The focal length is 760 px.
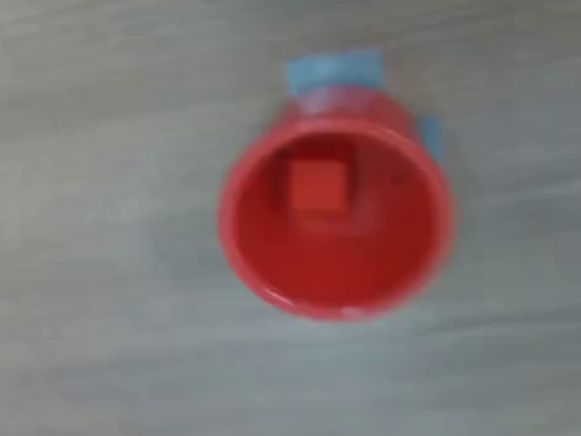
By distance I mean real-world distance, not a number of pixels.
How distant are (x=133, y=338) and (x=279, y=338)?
0.083m

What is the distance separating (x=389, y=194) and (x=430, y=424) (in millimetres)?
160

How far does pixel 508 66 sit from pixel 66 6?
0.200 meters

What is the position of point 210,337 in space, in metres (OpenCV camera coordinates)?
(-0.045, 0.067, 0.429)

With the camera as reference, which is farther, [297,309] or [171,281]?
[171,281]

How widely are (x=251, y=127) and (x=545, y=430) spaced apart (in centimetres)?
24.8

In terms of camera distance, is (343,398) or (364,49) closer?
(364,49)

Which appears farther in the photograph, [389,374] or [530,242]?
[389,374]

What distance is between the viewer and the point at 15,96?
0.370 m

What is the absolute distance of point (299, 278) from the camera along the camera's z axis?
337mm

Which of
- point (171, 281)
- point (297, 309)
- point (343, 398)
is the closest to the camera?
point (297, 309)

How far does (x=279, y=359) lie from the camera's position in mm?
432

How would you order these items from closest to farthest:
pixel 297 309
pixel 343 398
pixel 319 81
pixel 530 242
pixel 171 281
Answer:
1. pixel 297 309
2. pixel 319 81
3. pixel 530 242
4. pixel 171 281
5. pixel 343 398

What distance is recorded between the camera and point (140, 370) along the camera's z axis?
1.460 ft

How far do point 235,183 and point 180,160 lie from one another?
3.46 inches

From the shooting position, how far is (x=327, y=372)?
0.434 meters

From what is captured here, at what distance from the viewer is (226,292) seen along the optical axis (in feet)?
1.356

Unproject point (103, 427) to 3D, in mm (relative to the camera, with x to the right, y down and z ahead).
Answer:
(-112, 127, 469)

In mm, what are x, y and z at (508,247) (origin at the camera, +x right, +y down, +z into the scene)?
(111, 15, 384)

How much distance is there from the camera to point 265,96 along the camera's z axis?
0.357 m

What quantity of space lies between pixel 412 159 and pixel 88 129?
17.1 centimetres

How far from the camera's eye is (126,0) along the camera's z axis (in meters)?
0.342

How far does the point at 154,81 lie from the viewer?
0.359 meters
